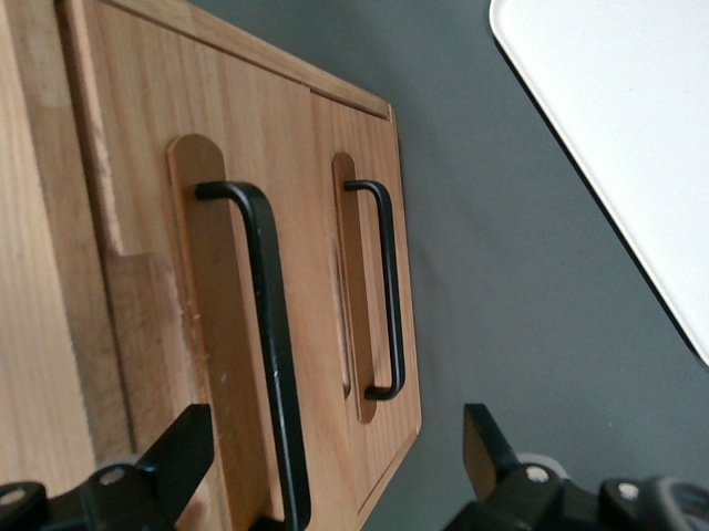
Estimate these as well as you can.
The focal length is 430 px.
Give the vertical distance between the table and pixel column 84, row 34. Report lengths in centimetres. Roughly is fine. approx. 31 centimetres
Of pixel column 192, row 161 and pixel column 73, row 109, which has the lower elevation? pixel column 192, row 161
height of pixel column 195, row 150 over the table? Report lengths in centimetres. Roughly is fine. approx. 27 centimetres
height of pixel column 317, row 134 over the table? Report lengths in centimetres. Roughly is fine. approx. 16 centimetres
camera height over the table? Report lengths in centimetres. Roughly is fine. approx. 41 centimetres
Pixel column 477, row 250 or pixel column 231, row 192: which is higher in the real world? pixel column 231, row 192
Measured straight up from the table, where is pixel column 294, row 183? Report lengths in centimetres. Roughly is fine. approx. 19 centimetres
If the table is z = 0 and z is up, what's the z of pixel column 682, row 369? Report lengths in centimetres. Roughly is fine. approx. 0 centimetres
